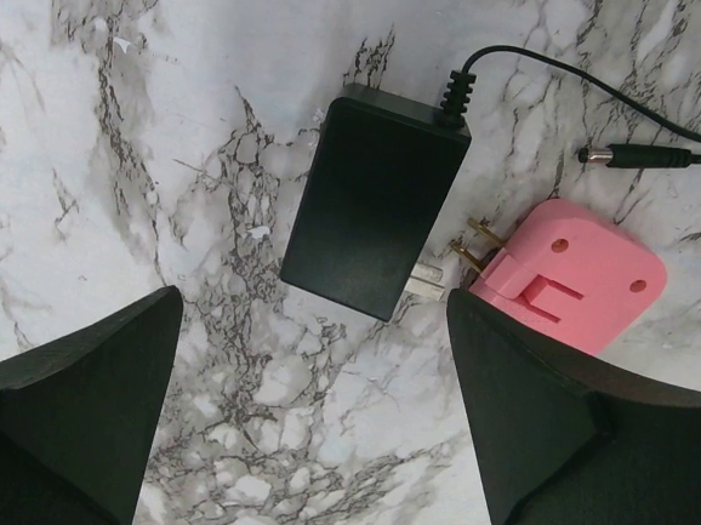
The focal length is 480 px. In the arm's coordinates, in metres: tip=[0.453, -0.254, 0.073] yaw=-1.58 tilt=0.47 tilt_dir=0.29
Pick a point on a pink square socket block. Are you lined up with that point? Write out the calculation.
Pink square socket block: pixel (571, 275)
Spot straight below the gripper: (324, 269)
Offset right in the image ≈ 0.088 m
Offset up in the image ≈ -0.003 m
Image right, in the arm's axes = (cos(yaw), sin(yaw)) = (cos(-1.58), sin(-1.58)) = (-0.009, -1.000)
Image up, in the arm's axes = (-sin(yaw), cos(yaw)) = (1.000, -0.009)
Move = offset right · image right + offset up · image up = 0.088 · (-0.009, -1.000) + (-0.003) · (1.000, -0.009) = (-0.004, -0.088) m
Goal = tip + move = (0.453, -0.254) + (-0.004, -0.088) = (0.449, -0.342) m
Distance to move = √((-0.004)² + (-0.088)²) = 0.088 m
Lined up (within 0.02 m)? 0.088 ≥ 0.02, so no
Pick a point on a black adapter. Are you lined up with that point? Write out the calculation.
Black adapter: pixel (388, 155)
Spot straight below the gripper: (324, 269)
Offset right in the image ≈ 0.021 m
Offset up in the image ≈ 0.042 m
Image right, in the arm's axes = (cos(yaw), sin(yaw)) = (cos(-1.58), sin(-1.58)) = (-0.009, -1.000)
Image up, in the arm's axes = (-sin(yaw), cos(yaw)) = (1.000, -0.009)
Move = offset right · image right + offset up · image up = 0.021 · (-0.009, -1.000) + 0.042 · (1.000, -0.009) = (0.042, -0.021) m
Goal = tip + move = (0.453, -0.254) + (0.042, -0.021) = (0.495, -0.275) m
Distance to move = √(0.042² + (-0.021)²) = 0.047 m
Lined up (within 0.02 m)? 0.047 ≥ 0.02, so no
